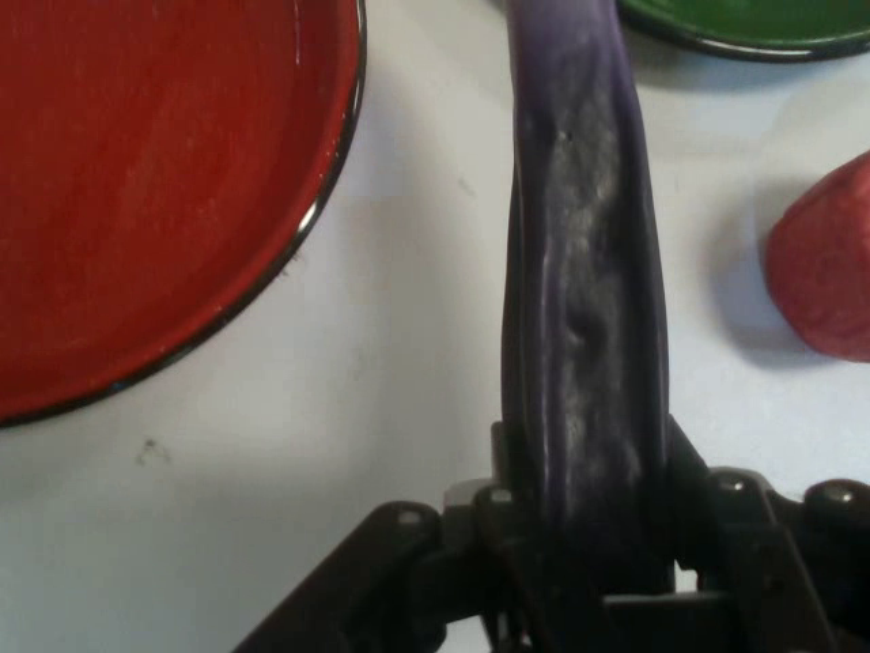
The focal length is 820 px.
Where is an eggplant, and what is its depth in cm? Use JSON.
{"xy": [585, 336], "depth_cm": 15.9}
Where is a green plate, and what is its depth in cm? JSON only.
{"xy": [763, 30], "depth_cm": 28.6}
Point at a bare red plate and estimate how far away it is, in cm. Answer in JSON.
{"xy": [177, 132], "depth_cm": 27.8}
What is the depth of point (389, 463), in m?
0.273
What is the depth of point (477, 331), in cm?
28.3
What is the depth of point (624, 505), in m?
0.154
